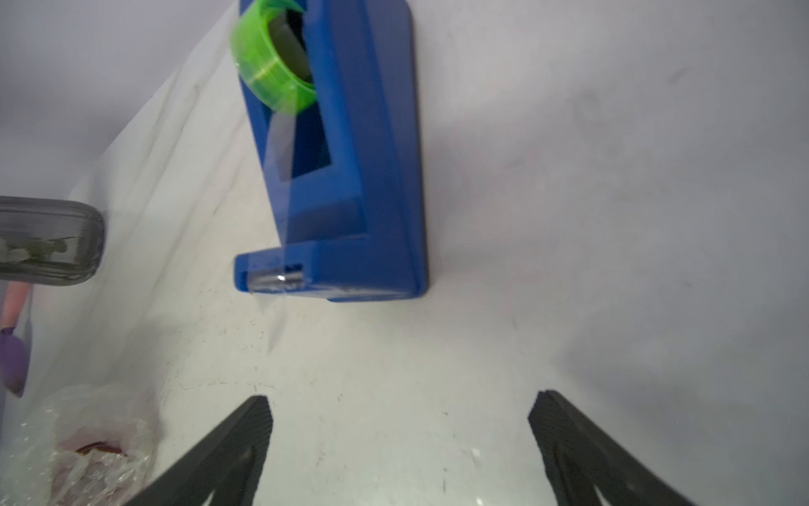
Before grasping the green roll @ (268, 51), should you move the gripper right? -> no
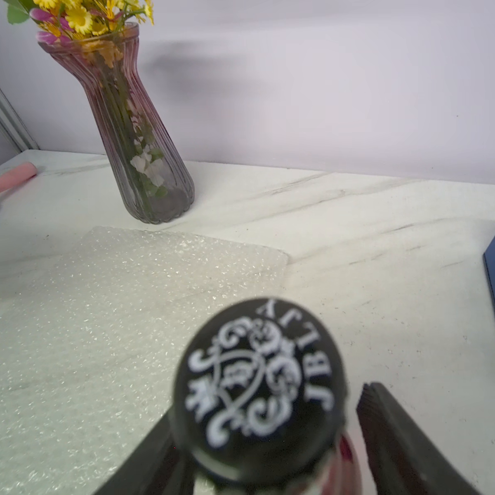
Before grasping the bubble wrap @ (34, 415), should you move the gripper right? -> no
